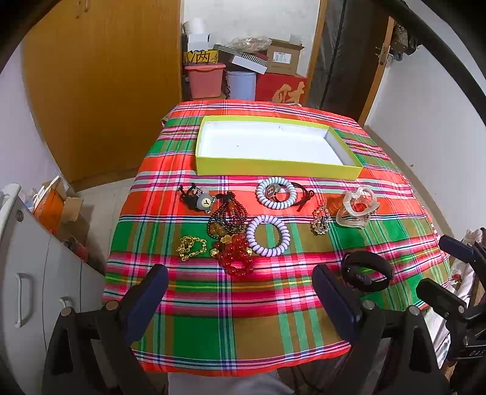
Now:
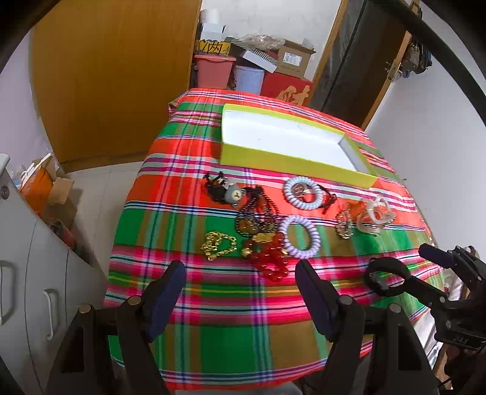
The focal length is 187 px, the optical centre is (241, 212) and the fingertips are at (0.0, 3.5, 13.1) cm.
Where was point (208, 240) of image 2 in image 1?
[181, 243]
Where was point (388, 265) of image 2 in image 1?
[361, 260]
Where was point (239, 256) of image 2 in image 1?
[209, 256]
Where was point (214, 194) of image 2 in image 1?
[189, 204]
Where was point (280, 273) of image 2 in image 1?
[244, 270]
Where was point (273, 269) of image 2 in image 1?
[237, 266]
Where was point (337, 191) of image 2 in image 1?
[316, 187]
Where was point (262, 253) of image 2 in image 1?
[226, 253]
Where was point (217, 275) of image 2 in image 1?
[190, 273]
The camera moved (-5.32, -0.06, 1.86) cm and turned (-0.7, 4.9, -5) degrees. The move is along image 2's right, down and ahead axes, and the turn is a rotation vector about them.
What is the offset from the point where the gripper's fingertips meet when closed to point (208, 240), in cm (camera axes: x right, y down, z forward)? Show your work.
Match in image 1: (181, 243)
Lens distortion: small
With the camera's turn undone = (181, 243) rotated by (0.7, -4.9, 5) degrees = (160, 235)
Shift in x = 160 − 208 = -48 px
Pixels from centre = 160 − 241 = -81 px
Depth = (focal length × move right − pixels from centre × move ahead) / shift = (187 × (-5.32) − (-81) × 1.86) / (-48) = (-994.84 − (-150.66)) / (-48) = -844.18 / (-48) = 17.6 cm
Right of the camera = (x − centre x) × depth / focal length = (208 − 241) × 17.6 / 187 = -3.1 cm
Down from the camera = (y − centre y) × depth / focal length = (240 − 212) × 17.6 / 187 = 2.6 cm
From the fingertips = (right, down, depth) − fingertips = (-3.1, 2.6, 17.6) − (0.0, 3.5, 13.1) = (-3.1, -0.9, 4.5) cm
Would closing now pinch that exact spot? no
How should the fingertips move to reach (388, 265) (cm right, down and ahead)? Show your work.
Match in image 1: (361, 260)
Lens distortion: too large to triangulate
Depth by eye ≈ 14.8 cm
Right of the camera ≈ 15.8 cm
Down from the camera ≈ 5.7 cm
From the fingertips = (right, down, depth) − fingertips = (15.8, 5.7, 14.8) − (0.0, 3.5, 13.1) = (15.8, 2.2, 1.7) cm
Would closing now pinch that exact spot? no
